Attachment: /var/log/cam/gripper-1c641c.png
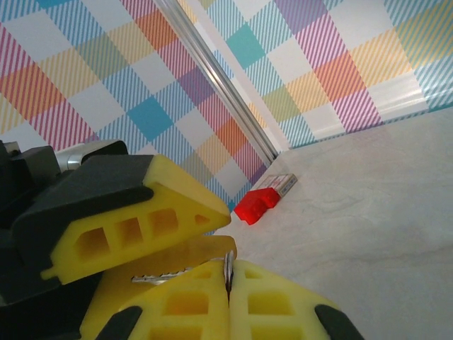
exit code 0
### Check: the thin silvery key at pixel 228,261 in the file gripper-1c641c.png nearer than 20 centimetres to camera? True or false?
True

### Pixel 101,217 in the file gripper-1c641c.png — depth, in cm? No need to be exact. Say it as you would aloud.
Eight centimetres

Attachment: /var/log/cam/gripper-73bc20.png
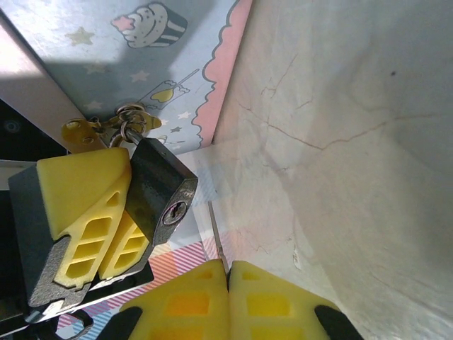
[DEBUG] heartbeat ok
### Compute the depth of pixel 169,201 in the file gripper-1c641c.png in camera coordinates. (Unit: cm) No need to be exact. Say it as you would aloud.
Nine centimetres

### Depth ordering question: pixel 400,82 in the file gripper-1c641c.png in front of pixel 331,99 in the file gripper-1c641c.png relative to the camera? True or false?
True

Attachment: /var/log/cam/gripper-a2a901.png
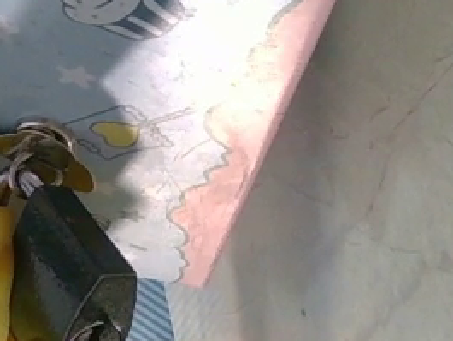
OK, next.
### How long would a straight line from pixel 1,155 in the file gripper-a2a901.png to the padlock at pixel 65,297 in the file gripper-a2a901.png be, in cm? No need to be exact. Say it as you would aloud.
Four centimetres

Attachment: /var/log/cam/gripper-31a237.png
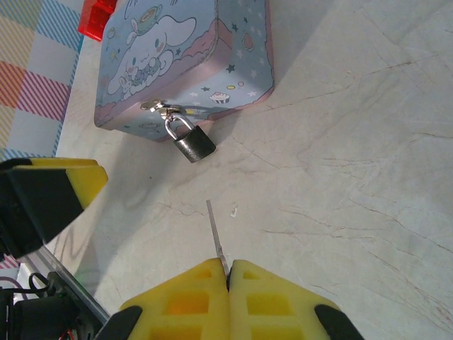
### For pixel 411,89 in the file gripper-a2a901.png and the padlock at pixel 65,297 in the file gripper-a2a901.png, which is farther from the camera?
Pixel 411,89 in the file gripper-a2a901.png

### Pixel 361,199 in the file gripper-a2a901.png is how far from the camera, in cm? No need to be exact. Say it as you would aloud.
Twenty-one centimetres

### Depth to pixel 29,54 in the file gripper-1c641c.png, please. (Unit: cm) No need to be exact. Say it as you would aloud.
Fifty-six centimetres

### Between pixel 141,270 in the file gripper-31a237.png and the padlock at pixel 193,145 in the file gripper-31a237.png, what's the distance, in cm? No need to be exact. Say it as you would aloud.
Sixteen centimetres

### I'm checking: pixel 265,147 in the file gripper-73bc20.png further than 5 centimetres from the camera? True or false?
True

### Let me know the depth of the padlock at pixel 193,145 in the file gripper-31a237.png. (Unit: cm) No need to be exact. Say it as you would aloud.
Twenty-five centimetres

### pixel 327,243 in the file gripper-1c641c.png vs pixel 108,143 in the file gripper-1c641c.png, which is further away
Pixel 327,243 in the file gripper-1c641c.png

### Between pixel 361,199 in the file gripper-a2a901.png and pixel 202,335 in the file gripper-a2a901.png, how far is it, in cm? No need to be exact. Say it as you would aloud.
Thirty-one centimetres

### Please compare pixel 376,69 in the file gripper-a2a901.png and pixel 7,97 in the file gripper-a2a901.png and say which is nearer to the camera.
Pixel 7,97 in the file gripper-a2a901.png

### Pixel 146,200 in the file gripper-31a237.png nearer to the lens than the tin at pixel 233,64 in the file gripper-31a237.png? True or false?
False

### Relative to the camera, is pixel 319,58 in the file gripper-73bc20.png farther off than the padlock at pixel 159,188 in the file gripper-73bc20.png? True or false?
False

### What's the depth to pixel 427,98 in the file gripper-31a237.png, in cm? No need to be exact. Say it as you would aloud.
Sixteen centimetres

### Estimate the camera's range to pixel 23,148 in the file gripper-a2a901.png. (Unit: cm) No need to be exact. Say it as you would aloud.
Thirteen centimetres

